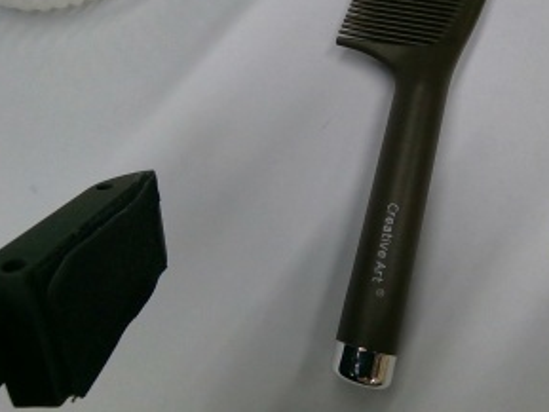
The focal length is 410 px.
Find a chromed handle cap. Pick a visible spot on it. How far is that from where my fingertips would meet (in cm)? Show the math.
Where the fingertips would meet: pixel (373, 191), depth: about 11.2 cm
Chromed handle cap: pixel (361, 367), depth: about 11.7 cm
Forward = object depth - fingertip depth = 11.7 - 11.2 = 0.5 cm
Right of the fingertips: about -0.3 cm
Down from the fingertips: about 5.0 cm
Total distance = sqrt(forward^2 + right^2 + down^2) = sqrt(0.5^2 + (-0.3)^2 + 5.0^2) = 5.0 cm
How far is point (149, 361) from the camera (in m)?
0.137
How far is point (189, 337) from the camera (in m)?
0.139
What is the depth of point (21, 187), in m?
0.152
